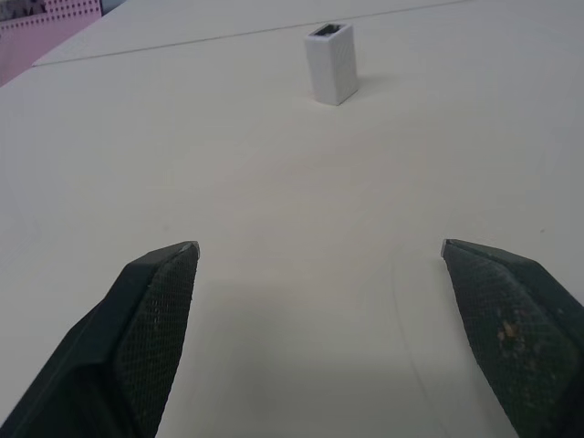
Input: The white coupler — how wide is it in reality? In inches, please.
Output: 1.0
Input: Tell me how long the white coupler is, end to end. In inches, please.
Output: 1.8
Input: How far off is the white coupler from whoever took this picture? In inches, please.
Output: 7.5
